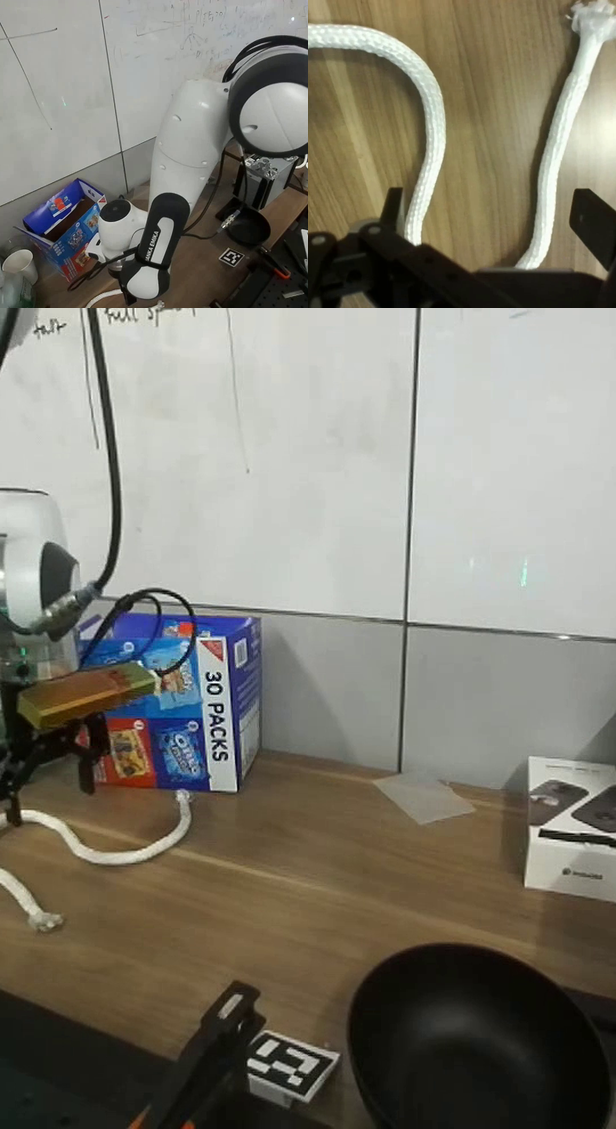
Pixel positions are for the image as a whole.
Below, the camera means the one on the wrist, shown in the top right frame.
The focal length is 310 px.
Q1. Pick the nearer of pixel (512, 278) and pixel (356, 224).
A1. Measured from the camera, the closer of pixel (512, 278) and pixel (356, 224) is pixel (512, 278).

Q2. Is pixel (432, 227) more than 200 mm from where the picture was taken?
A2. yes

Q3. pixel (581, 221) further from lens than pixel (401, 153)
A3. no

